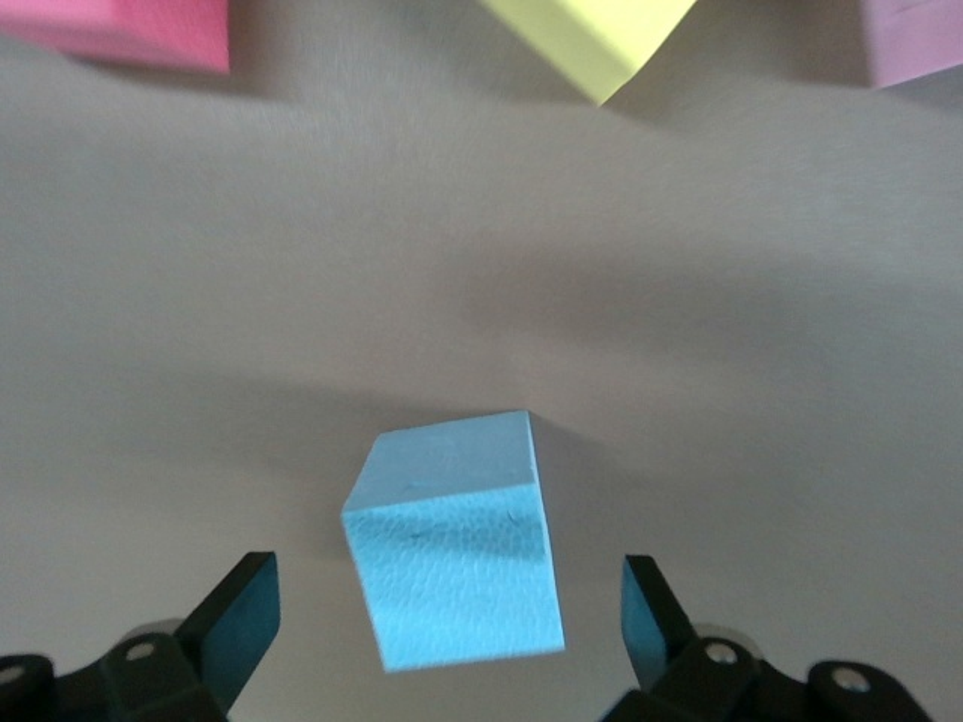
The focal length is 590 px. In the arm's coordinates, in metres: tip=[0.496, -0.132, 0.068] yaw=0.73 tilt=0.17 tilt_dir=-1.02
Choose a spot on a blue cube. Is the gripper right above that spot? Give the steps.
Blue cube: at (452, 558)
Where the gripper would land: (453, 560)
Error right in the image ≈ 0.001 m
Error up in the image ≈ 0.001 m
Image right, in the arm's axes = (cos(yaw), sin(yaw)) = (cos(0.73), sin(0.73)) = (0.745, 0.667)
Image up, in the arm's axes = (-sin(yaw), cos(yaw)) = (-0.667, 0.745)
Move = error right × image right + error up × image up = 0.001 × (0.745, 0.667) + 0.001 × (-0.667, 0.745) = (0.000, 0.001) m
Target = tip + move = (0.496, -0.132) + (0.000, 0.001) = (0.496, -0.131) m
Distance to move = √(0.000² + 0.001²) = 0.001 m
Lined up (within 0.02 m)? 0.001 < 0.02, so yes
